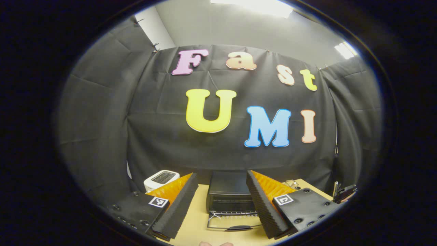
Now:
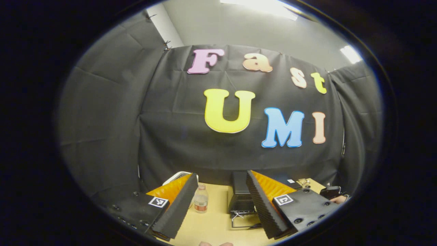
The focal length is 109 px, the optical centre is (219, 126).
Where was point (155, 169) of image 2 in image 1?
[143, 168]
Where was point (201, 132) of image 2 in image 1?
[184, 132]
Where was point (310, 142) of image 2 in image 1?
[299, 141]
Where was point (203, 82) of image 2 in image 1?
[186, 82]
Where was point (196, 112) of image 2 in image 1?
[179, 112]
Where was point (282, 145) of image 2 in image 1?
[266, 144]
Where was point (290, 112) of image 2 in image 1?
[275, 110]
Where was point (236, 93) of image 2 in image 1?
[217, 92]
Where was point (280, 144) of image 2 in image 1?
[265, 143]
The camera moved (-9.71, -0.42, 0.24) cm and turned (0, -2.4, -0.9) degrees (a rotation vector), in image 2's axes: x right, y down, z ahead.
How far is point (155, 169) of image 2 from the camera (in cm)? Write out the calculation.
In image 1: (143, 168)
Lens distortion: too large to triangulate
Depth by eye ≈ 72.4 cm
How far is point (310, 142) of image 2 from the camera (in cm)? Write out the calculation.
In image 1: (299, 141)
Lens distortion: too large to triangulate
Depth by eye ≈ 67.1 cm
